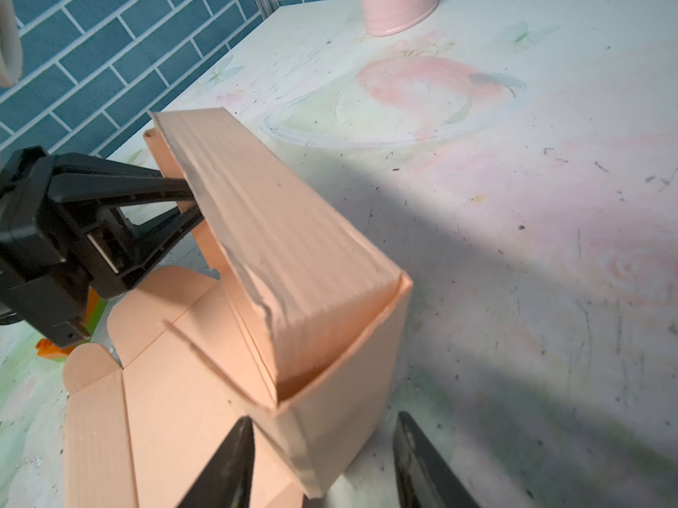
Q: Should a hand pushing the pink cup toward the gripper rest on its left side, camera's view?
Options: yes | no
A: no
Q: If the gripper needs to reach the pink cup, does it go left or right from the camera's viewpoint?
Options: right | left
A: right
